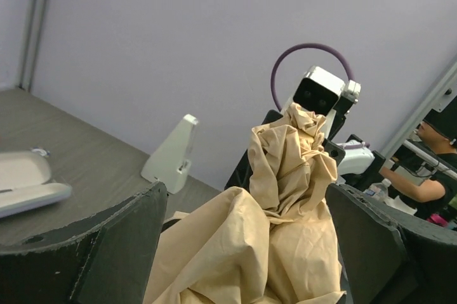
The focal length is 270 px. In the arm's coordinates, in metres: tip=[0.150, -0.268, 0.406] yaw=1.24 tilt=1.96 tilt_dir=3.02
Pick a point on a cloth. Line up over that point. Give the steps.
Cloth: at (247, 251)
Spot straight below the gripper: (208, 261)
Error right in the picture ≈ 0.016 m
Error up in the picture ≈ -0.008 m (as if seen from straight overhead; perspective puts the point's pixel above the landing spot)
Picture right, in the arm's axes = (cos(yaw), sin(yaw)) = (cos(1.24), sin(1.24)) = (0.325, 0.946)
Picture up, in the arm's axes = (-sin(yaw), cos(yaw)) = (-0.946, 0.325)
Move = error right × picture right + error up × picture up = 0.016 × (0.325, 0.946) + (-0.008) × (-0.946, 0.325) = (0.013, 0.013) m
New position = tip + move = (0.150, -0.268) + (0.013, 0.013) = (0.163, -0.255) m
Length of the move = √(0.013² + 0.013²) = 0.018 m
Already lined up (within 0.02 m)? 0.018 < 0.02, so yes
